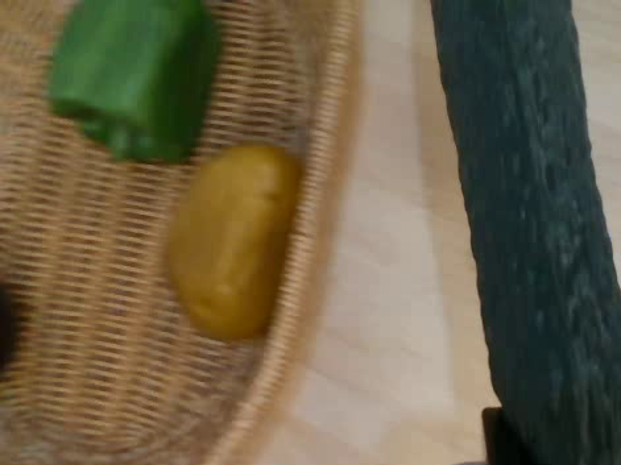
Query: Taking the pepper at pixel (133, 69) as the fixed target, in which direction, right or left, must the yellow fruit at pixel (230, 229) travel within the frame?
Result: left
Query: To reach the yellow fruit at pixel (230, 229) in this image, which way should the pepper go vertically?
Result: down
